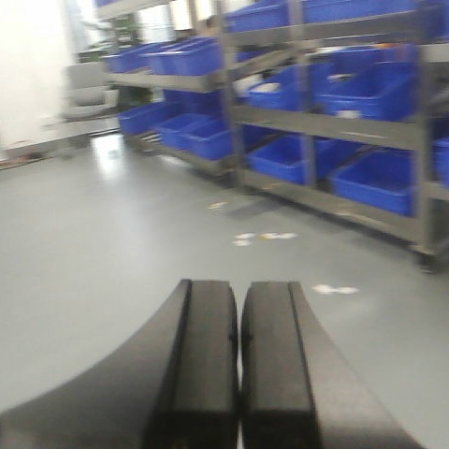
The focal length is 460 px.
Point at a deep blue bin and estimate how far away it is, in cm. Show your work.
Position in the image: (173, 130)
Opposite edges: (162, 142), (209, 118)
Size in pixels = √((209 − 162)² + (142 − 118)²) = 53 px
Physical size ≈ 37.8 cm
Distance = focal length × physical size ÷ size in pixels = 460 × 37.8 ÷ 53 = 328.1 cm
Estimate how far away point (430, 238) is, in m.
1.787
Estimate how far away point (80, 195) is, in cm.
326.0
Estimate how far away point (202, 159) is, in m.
2.939
